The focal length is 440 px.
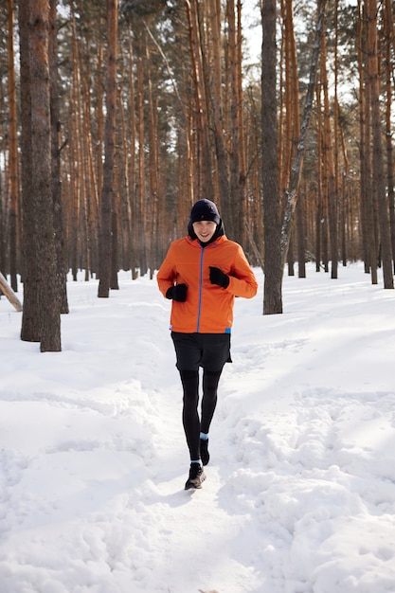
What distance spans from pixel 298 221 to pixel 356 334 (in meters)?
13.0

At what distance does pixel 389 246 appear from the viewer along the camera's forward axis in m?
11.5

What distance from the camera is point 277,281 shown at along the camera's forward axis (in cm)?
909

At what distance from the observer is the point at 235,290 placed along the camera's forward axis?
3.09 m

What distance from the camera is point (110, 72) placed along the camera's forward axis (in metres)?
13.0

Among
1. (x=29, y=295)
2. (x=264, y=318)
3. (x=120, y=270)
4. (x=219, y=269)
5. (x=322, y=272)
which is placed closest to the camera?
(x=219, y=269)

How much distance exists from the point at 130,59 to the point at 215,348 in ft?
65.6

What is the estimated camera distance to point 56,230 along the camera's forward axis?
8844mm

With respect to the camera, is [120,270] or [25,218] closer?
[25,218]

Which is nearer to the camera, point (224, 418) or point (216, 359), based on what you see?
point (216, 359)

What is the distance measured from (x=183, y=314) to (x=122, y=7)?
15.8 metres

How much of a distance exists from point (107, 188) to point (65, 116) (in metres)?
15.8

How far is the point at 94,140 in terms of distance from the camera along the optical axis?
25250 mm

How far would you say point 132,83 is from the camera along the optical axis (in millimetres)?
19984

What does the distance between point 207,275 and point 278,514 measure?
1602 mm

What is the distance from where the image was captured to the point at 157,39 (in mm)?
19422

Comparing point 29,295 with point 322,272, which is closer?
point 29,295

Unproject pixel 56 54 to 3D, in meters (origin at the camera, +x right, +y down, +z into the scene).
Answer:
(-2.98, -5.12, 9.22)

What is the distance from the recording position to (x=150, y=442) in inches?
145

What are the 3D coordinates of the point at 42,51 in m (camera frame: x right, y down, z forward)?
(-1.87, -2.95, 5.26)

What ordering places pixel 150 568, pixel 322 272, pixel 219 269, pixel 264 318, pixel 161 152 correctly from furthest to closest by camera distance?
pixel 161 152 > pixel 322 272 > pixel 264 318 > pixel 219 269 > pixel 150 568

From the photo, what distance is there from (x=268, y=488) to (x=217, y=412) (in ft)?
5.63

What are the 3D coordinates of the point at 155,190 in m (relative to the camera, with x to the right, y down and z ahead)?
(-2.38, -6.02, 24.86)
